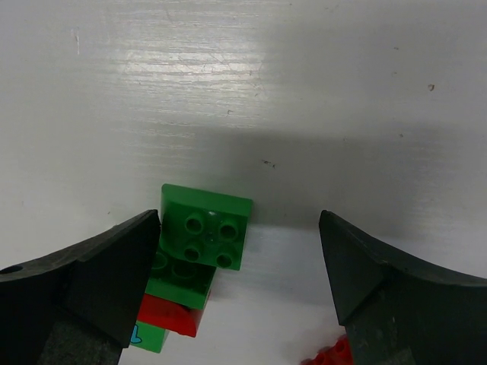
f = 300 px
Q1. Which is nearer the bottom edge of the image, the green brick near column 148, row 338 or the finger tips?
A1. the green brick near column 148, row 338

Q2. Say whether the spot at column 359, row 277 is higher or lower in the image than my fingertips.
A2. lower

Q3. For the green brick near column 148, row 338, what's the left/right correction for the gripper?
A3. left: 5 cm

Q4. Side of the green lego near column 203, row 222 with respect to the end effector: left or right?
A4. left

